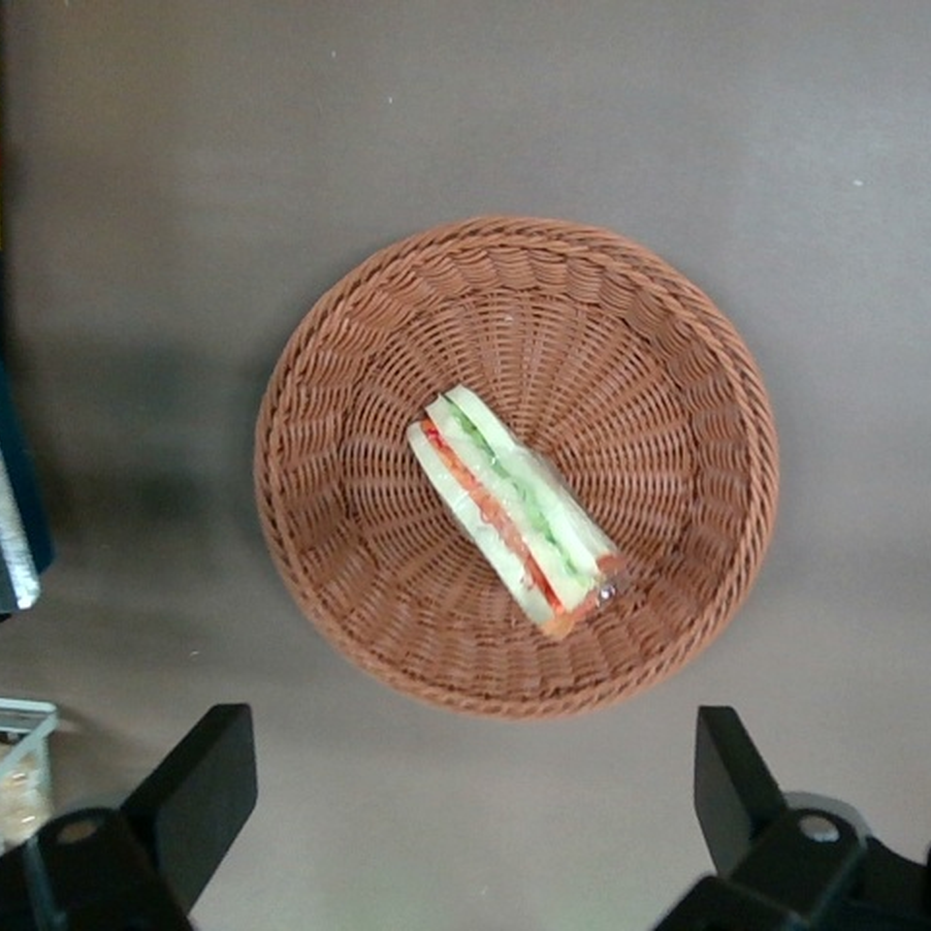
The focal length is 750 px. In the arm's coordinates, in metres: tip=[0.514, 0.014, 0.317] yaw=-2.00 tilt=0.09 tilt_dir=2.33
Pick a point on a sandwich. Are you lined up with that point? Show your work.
Sandwich: at (559, 567)
Where the gripper would land: (526, 459)
Error right in the image ≈ 0.017 m
Error up in the image ≈ -0.043 m
Image right, in the arm's axes = (cos(yaw), sin(yaw)) = (cos(-2.00), sin(-2.00)) = (-0.416, -0.909)
Image up, in the arm's axes = (-sin(yaw), cos(yaw)) = (0.909, -0.416)
Move = error right × image right + error up × image up = 0.017 × (-0.416, -0.909) + (-0.043) × (0.909, -0.416) = (-0.046, 0.002) m
Goal = tip + move = (0.514, 0.014) + (-0.046, 0.002) = (0.468, 0.016) m
Length of the move = √((-0.046)² + 0.002²) = 0.046 m
Lined up (within 0.02 m)? 0.046 ≥ 0.02, so no
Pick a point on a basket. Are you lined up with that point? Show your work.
Basket: at (606, 359)
Where the gripper would land: (526, 459)
Error right in the image ≈ 0.045 m
Error up in the image ≈ 0.047 m
Image right, in the arm's axes = (cos(yaw), sin(yaw)) = (cos(-2.00), sin(-2.00)) = (-0.416, -0.909)
Image up, in the arm's axes = (-sin(yaw), cos(yaw)) = (0.909, -0.416)
Move = error right × image right + error up × image up = 0.045 × (-0.416, -0.909) + 0.047 × (0.909, -0.416) = (0.024, -0.060) m
Goal = tip + move = (0.514, 0.014) + (0.024, -0.060) = (0.538, -0.046) m
Length of the move = √(0.024² + (-0.060)²) = 0.065 m
Lined up (within 0.02 m)? 0.065 ≥ 0.02, so no
